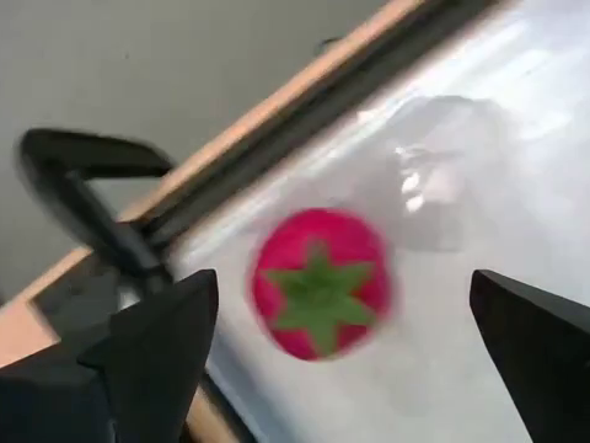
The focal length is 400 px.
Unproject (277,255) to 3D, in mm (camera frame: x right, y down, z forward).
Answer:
(-7, 14, 161)

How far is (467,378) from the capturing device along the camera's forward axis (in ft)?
0.712

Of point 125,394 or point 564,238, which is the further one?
point 564,238

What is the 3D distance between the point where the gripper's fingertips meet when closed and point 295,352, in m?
0.063

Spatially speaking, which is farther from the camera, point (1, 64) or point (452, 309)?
point (1, 64)

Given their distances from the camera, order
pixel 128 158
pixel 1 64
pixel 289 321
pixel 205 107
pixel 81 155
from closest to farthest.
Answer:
pixel 289 321, pixel 81 155, pixel 128 158, pixel 205 107, pixel 1 64

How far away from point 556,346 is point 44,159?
0.754 ft

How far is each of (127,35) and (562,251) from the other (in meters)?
1.101

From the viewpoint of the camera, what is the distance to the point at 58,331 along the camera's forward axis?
23.5cm

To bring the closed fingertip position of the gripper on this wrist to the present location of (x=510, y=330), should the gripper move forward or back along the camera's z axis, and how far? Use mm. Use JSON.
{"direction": "back", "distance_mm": 19}

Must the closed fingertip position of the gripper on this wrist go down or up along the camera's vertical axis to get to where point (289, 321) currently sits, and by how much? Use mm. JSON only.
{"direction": "down", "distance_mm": 19}

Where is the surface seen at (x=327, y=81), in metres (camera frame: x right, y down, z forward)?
(0.016, -0.069, 0.197)

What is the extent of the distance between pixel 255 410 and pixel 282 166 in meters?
0.146

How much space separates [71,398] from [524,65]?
0.733ft

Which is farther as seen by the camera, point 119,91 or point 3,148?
point 3,148

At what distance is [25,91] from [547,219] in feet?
4.526

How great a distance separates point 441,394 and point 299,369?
0.083 m

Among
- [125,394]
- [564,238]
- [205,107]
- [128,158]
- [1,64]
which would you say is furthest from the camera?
[1,64]

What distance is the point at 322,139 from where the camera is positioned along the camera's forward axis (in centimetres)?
21.5

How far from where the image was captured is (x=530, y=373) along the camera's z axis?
0.083 metres

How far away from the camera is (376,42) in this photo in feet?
0.617

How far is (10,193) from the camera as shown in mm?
1234

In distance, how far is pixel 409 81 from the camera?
0.667 ft

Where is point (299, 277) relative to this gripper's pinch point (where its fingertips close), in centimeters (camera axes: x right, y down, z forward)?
(-1.3, 0.2, 4.8)

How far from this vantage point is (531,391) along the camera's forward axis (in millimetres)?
82

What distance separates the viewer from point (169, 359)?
78mm

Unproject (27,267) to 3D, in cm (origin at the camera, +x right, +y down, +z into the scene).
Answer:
(-82.8, 14.3, 125.5)
